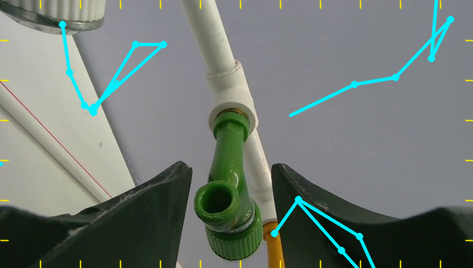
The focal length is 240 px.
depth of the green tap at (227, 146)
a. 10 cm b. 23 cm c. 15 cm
c. 15 cm
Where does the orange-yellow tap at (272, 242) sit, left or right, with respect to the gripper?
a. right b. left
a. right
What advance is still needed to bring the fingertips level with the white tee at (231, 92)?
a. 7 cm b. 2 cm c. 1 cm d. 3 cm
a. 7 cm
